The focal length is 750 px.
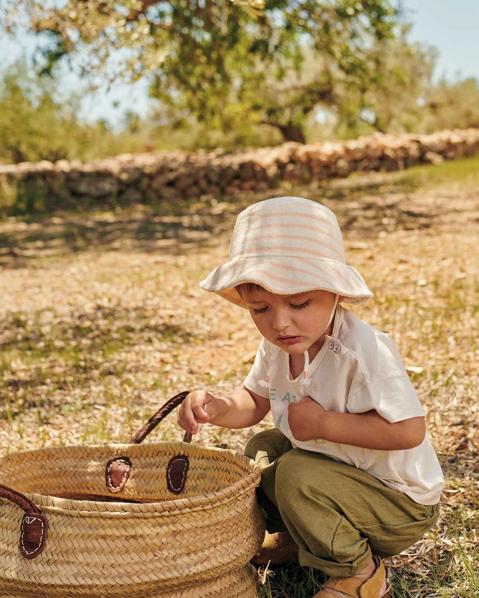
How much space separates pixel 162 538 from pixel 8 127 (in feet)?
68.8

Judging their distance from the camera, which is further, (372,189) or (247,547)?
(372,189)

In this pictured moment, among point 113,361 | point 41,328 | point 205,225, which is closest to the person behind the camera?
point 113,361

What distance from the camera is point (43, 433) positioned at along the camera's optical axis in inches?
135

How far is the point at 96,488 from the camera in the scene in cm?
283

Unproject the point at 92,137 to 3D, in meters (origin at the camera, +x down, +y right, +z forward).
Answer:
(-5.31, -4.79, 24.86)

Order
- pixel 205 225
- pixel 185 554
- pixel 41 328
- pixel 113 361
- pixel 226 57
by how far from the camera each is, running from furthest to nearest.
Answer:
1. pixel 226 57
2. pixel 205 225
3. pixel 41 328
4. pixel 113 361
5. pixel 185 554

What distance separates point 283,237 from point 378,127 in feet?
88.5

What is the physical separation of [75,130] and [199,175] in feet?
37.3

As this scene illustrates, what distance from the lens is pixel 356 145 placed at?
15780 millimetres

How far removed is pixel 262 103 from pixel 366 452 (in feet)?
58.7

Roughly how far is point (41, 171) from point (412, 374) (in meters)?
10.6

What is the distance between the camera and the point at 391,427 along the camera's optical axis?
2.09 metres

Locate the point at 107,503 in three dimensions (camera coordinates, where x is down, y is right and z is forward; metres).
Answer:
(0.57, -0.36, 2.10)

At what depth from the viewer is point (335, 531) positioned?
85.4 inches

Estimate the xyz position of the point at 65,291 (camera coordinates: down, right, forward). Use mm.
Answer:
(-62, -1476, 6464)

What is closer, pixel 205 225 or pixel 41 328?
pixel 41 328

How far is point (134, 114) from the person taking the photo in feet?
72.1

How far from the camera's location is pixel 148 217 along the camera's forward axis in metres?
11.1

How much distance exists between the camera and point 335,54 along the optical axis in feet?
37.7

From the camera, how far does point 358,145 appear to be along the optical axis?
1585 cm

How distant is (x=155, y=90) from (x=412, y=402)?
11.2m

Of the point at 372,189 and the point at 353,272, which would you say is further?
the point at 372,189
